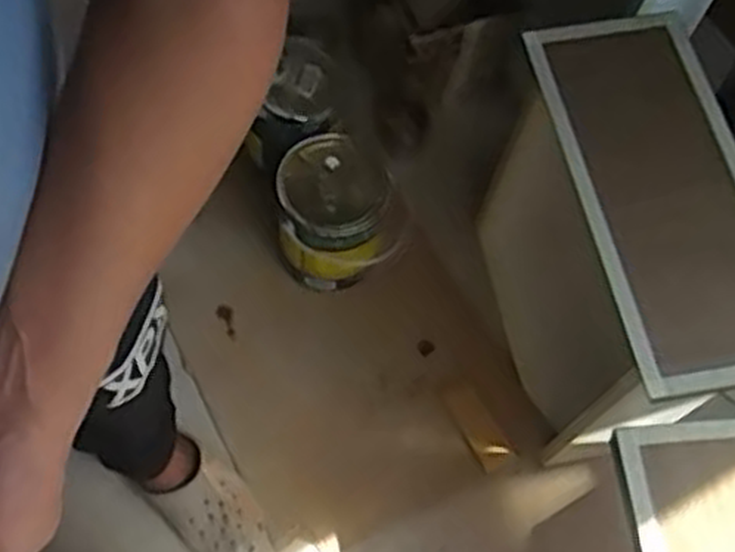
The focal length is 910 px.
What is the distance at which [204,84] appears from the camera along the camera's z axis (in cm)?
36.0

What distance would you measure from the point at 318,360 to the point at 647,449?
24.67 inches

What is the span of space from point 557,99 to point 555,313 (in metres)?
0.51

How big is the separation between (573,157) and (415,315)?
0.49 metres

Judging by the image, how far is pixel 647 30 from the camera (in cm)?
113.3

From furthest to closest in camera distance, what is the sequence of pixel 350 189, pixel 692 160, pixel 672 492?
pixel 350 189
pixel 692 160
pixel 672 492

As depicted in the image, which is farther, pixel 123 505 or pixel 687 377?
pixel 123 505

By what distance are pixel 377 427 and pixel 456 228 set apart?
0.36 m

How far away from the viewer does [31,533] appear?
410 mm

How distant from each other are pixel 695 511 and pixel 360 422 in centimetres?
58.5

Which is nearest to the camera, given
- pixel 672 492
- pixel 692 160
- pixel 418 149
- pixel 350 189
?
pixel 672 492

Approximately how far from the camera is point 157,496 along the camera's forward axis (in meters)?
1.28

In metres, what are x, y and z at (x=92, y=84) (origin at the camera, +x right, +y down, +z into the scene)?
(-0.115, -0.080, 0.372)

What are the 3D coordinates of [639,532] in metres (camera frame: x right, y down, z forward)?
(0.256, 0.243, 0.882)

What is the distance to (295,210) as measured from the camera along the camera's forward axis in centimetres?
128.9

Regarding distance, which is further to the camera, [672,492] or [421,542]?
[421,542]

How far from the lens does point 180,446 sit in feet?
4.17

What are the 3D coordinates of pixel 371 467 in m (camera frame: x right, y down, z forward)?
(0.004, 0.285, 1.355)

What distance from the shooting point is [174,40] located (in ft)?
1.17

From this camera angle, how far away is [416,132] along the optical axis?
1.55m

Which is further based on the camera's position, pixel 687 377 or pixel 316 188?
pixel 316 188

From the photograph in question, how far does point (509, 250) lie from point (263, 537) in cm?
64.1

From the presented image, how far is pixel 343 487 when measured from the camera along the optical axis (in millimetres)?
1336
